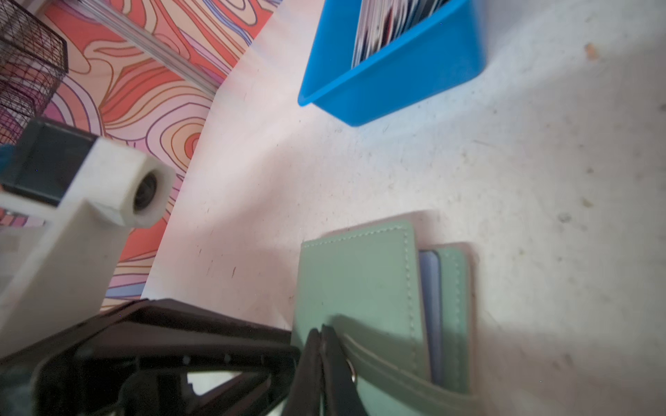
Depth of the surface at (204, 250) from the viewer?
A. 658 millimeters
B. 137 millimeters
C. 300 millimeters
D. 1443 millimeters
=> C.
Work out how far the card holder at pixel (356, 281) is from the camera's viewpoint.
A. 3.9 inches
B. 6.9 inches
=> A.
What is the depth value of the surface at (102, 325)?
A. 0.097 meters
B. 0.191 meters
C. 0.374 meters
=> A.
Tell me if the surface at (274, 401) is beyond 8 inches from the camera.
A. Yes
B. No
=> B.
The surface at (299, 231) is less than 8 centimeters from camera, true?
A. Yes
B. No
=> B.
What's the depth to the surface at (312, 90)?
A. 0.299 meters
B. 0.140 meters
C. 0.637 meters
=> B.
